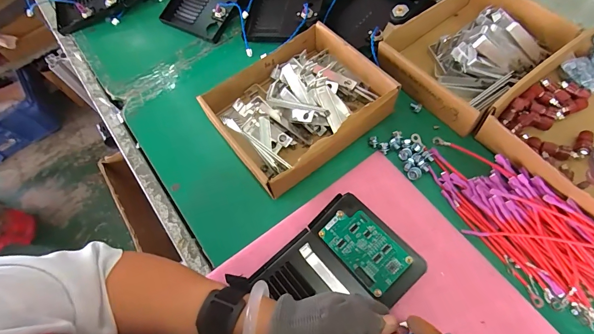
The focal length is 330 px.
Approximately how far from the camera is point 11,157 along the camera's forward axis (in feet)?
4.631

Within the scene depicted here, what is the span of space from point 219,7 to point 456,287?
55.6cm

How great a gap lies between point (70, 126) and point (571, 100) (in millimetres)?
1675

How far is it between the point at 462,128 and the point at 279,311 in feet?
1.080

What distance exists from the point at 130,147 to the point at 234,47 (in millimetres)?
238

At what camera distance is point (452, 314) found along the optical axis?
355 mm

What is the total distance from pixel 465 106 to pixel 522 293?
0.737ft

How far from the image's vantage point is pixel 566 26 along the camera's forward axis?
1.574 feet

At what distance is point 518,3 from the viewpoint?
49.5cm

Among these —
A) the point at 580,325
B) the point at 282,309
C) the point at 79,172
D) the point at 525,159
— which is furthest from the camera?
the point at 79,172

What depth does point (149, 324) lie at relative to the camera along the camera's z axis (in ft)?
0.979

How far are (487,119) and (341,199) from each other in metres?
0.206

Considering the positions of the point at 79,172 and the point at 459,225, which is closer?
the point at 459,225

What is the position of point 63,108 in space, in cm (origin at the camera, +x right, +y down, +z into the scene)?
(-100.9, -25.3, 146.8)

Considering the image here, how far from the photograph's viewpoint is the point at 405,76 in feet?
1.522

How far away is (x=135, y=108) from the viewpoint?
0.538m

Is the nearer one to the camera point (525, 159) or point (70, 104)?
point (525, 159)

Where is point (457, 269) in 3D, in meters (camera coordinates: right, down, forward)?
(0.182, 0.115, 0.376)

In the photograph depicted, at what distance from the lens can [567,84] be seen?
45.1 cm

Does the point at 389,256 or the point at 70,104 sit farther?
the point at 70,104

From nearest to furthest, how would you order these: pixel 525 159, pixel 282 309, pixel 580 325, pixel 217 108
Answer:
pixel 282 309, pixel 580 325, pixel 525 159, pixel 217 108

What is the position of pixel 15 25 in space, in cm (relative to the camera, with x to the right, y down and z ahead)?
(-90.2, -45.3, 108.9)

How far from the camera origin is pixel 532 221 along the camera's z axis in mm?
376
